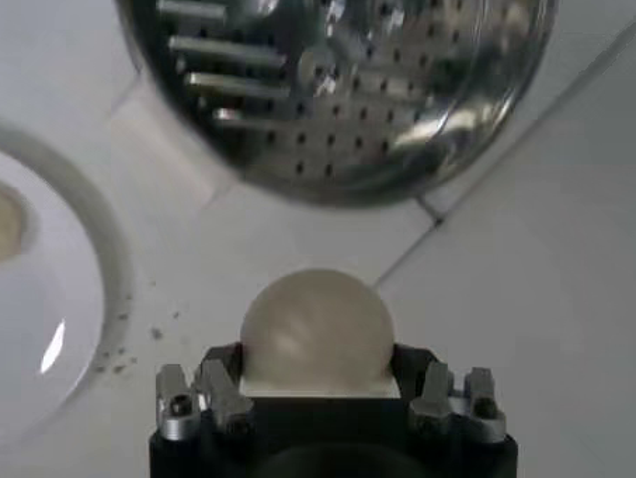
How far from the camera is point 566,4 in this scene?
0.595m

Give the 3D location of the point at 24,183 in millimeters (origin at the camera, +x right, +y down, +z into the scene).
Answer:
(-270, -51, 408)

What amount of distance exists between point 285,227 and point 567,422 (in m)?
0.553

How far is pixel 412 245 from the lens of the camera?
1.931 ft

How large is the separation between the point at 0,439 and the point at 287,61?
47.4 cm

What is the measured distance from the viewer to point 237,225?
0.510 m

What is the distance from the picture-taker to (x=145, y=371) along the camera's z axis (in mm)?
508

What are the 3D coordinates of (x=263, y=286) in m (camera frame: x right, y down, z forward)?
(-0.065, 0.055, 0.534)

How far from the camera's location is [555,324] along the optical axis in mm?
673

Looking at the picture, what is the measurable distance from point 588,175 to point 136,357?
0.616 m

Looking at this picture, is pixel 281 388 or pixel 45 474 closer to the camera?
pixel 281 388

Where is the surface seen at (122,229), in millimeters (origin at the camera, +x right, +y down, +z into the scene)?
(-203, -9, 468)

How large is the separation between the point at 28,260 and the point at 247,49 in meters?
0.300

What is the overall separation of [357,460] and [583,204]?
0.622m

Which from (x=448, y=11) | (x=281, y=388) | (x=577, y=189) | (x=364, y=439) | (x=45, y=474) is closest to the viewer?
(x=364, y=439)

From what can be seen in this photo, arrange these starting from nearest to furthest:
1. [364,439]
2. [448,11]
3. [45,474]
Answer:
[364,439], [448,11], [45,474]

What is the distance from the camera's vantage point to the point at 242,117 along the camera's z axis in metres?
0.346

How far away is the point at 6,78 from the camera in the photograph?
15.96 inches

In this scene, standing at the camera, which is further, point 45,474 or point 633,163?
point 633,163

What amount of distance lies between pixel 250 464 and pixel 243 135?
0.865 ft

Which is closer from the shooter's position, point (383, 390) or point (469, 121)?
point (383, 390)

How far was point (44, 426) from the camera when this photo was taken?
1.582 ft

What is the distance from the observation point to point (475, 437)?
0.152 metres
